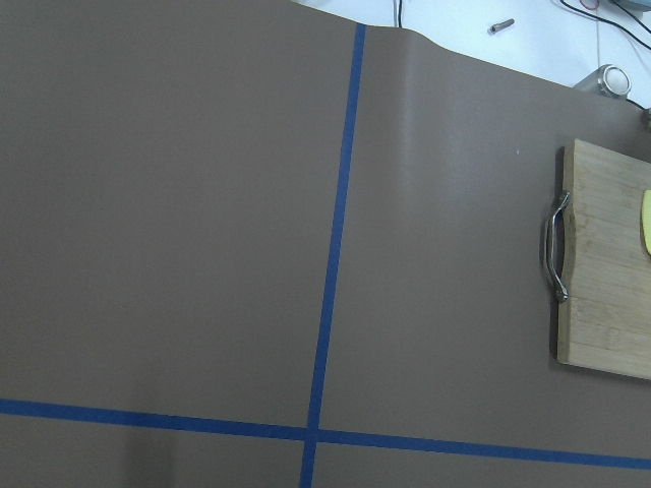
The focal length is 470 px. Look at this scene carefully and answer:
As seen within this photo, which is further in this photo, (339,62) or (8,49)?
(339,62)

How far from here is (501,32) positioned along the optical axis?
2.202 ft

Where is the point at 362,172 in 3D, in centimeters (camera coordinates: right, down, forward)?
(3.5, -7.1, 44.8)

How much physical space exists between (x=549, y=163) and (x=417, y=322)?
0.782 feet

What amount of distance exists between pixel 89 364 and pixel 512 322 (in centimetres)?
37.4

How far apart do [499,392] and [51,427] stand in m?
0.37

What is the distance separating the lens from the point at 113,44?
0.41 m

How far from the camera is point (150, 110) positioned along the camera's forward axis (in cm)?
40.6

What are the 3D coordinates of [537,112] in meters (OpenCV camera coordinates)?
(0.233, -0.148, 0.521)

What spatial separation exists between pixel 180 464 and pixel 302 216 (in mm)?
222

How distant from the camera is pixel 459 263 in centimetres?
45.7

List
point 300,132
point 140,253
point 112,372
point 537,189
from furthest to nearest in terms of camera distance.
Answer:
point 537,189
point 300,132
point 140,253
point 112,372

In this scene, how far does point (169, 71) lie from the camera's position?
417 millimetres

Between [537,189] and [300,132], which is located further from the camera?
[537,189]

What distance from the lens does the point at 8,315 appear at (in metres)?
0.35

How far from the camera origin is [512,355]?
452mm

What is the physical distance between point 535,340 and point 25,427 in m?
0.44

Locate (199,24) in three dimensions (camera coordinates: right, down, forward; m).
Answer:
(-0.116, -0.204, 0.434)

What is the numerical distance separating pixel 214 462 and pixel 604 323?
0.39 meters

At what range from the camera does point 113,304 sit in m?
0.37

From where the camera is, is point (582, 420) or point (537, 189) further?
point (537, 189)

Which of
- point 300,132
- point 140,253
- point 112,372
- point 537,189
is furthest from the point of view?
point 537,189

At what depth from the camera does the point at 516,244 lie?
47.8 centimetres
